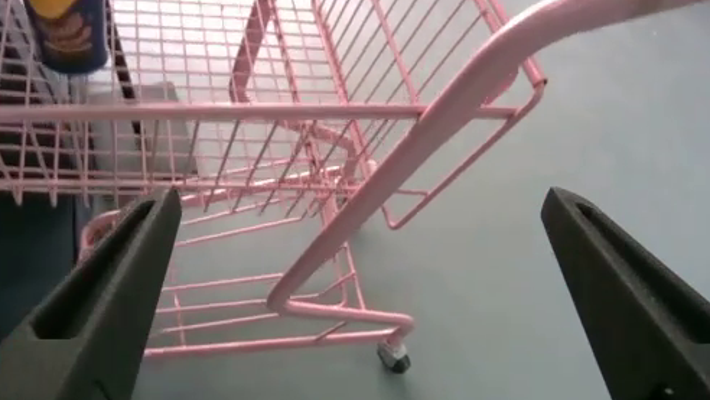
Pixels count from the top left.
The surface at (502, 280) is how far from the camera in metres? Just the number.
1.159

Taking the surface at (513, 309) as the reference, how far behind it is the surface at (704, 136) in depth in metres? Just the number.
0.526

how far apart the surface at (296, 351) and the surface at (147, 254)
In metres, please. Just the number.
0.916

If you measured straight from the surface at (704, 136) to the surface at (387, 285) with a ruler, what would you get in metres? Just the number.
1.279

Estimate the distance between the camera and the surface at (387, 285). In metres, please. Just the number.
1.081

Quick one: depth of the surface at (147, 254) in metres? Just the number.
0.097

